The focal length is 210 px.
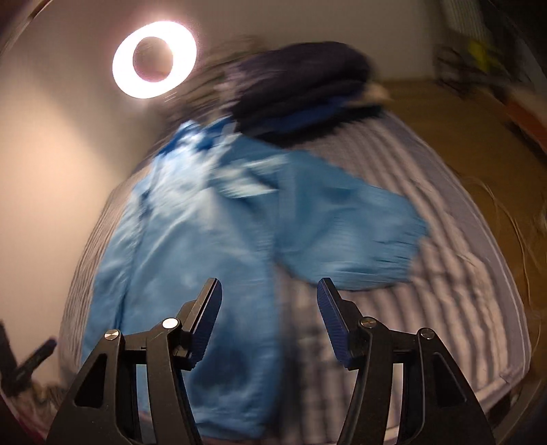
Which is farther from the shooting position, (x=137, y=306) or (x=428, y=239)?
(x=137, y=306)

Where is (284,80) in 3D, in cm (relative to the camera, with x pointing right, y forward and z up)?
(3.3, 30.4, 24.9)

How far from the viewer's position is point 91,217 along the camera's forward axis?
2.090ft

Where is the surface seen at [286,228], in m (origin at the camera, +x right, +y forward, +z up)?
(0.023, 0.227, -0.002)

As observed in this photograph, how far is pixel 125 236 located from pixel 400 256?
44.4 centimetres

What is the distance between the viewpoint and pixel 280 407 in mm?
124

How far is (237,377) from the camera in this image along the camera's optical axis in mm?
151

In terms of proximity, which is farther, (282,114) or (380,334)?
(282,114)

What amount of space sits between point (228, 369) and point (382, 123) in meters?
0.412

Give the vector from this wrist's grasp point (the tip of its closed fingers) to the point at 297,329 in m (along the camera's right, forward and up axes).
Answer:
(0.027, 0.036, -0.052)

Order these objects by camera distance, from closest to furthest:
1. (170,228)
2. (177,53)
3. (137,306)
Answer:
(137,306)
(170,228)
(177,53)

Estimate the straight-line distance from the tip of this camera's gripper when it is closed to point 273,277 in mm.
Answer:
77

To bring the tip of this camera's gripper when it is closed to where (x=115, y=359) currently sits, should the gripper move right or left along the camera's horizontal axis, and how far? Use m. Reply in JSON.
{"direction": "left", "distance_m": 0.051}

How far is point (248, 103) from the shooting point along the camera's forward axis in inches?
13.45

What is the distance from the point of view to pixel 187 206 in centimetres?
33.6

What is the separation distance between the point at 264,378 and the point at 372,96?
0.466m

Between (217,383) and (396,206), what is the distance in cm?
25.0

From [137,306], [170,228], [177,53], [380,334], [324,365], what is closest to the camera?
[380,334]

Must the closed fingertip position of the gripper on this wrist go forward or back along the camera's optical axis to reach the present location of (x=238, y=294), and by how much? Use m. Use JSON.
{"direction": "forward", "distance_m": 0.073}

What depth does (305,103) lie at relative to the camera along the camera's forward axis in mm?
327

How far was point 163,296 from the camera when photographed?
0.238 meters

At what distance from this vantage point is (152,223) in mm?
353

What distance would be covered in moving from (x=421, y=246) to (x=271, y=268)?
0.151 meters

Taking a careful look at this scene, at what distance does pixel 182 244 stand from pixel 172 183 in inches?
7.74

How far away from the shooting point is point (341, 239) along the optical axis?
0.203 m

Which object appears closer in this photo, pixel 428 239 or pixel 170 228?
pixel 428 239

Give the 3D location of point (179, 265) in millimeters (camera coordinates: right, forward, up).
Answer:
(-112, 261, -52)
